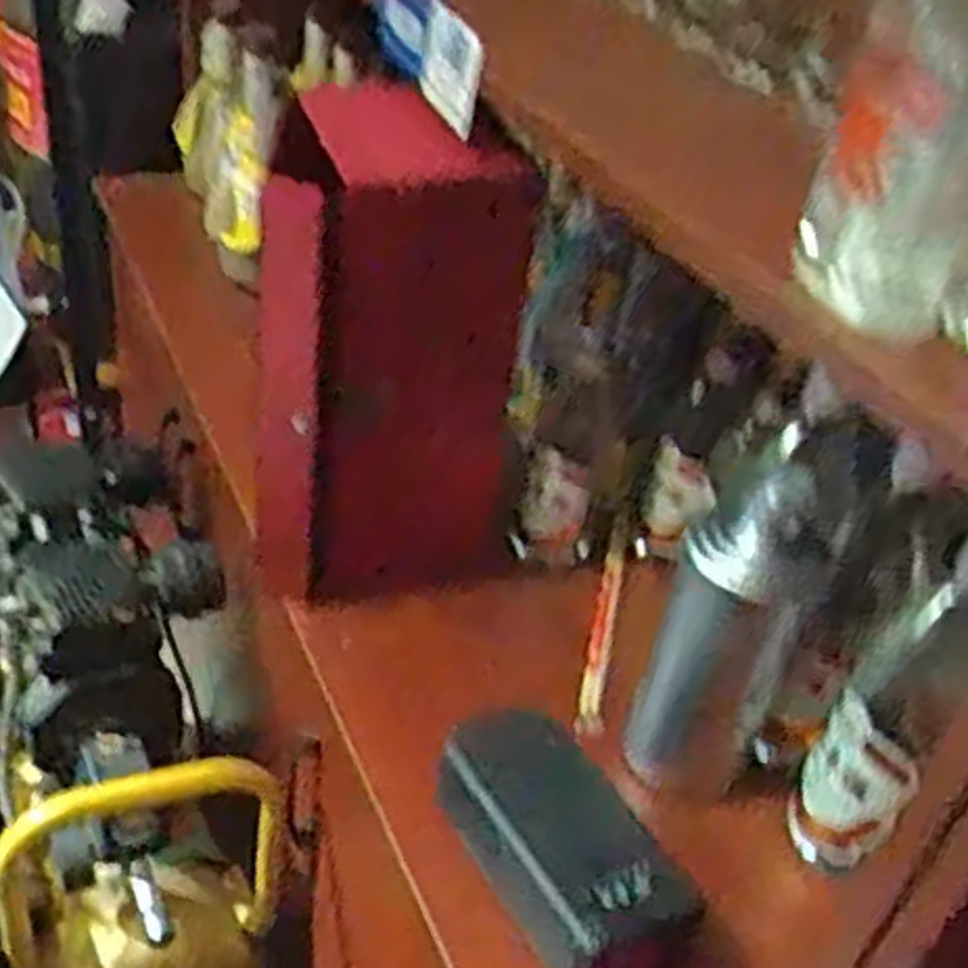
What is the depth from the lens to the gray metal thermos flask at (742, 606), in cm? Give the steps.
Edge pixels: (789, 459), (676, 787)
True size across the line of sight ≈ 19.7 cm
Size in pixels = √((789 − 676)² + (787 − 459)²) = 347 px
Focal length ≈ 1180 px
Distance = focal length × true size / size in pixels = 1180 × 19.7 / 347 = 67.0 cm
